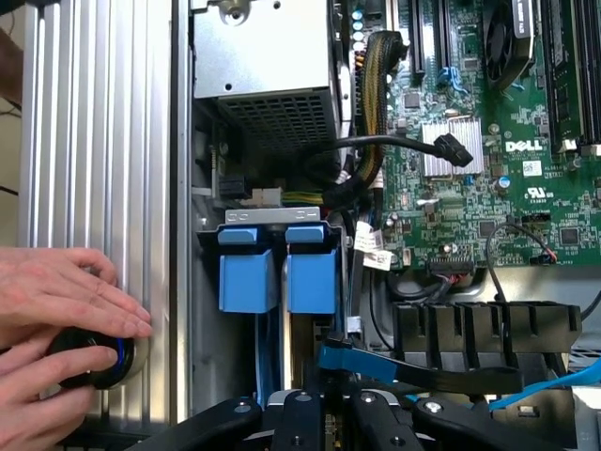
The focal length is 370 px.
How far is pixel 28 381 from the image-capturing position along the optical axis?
0.25 meters

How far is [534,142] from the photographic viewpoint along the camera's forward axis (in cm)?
28.4

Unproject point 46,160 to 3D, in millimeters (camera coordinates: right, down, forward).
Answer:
(-260, -71, 375)

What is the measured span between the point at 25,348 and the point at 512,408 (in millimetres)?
336

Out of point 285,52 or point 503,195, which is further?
point 503,195

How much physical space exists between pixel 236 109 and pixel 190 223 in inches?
2.39

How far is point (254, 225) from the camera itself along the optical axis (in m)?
0.17

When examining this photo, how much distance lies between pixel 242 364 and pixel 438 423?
159mm

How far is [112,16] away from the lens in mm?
378

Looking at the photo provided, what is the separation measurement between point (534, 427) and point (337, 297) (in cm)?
13.7

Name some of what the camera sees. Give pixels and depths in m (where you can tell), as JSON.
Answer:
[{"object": "disk", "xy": [97, 359], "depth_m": 0.285}, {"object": "ribbed silver panel", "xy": [93, 142], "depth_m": 0.370}, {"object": "blue ring", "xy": [120, 351]}]

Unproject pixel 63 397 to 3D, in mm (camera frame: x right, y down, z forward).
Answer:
(-173, 123, 267)

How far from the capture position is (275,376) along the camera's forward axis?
0.19 meters

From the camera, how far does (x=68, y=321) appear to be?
0.904ft

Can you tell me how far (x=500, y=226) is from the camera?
27.0 centimetres

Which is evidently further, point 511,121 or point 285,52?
point 511,121

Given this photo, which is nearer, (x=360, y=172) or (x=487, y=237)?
(x=360, y=172)

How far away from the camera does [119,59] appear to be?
0.37 meters
